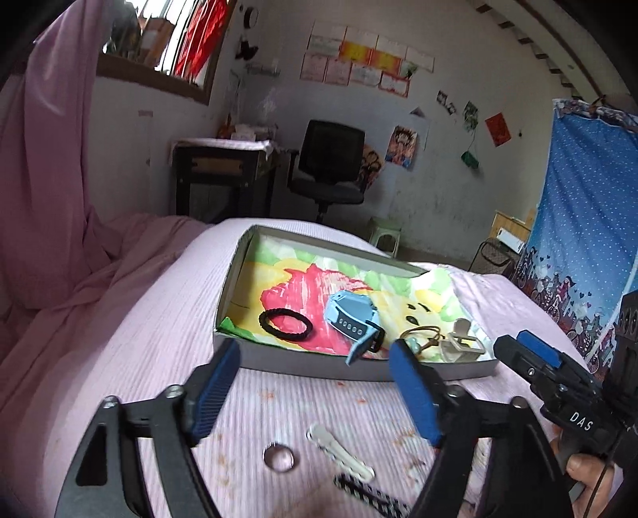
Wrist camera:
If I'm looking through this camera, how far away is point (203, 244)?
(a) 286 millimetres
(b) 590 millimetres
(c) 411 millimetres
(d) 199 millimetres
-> (c)
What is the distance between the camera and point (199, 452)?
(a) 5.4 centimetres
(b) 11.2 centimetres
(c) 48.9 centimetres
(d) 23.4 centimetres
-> (b)
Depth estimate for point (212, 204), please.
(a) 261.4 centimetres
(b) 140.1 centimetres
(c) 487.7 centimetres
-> (b)
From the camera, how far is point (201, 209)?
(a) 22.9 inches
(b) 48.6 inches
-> (b)
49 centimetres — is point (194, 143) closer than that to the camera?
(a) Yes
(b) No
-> (b)
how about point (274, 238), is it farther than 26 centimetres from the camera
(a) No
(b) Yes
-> (b)
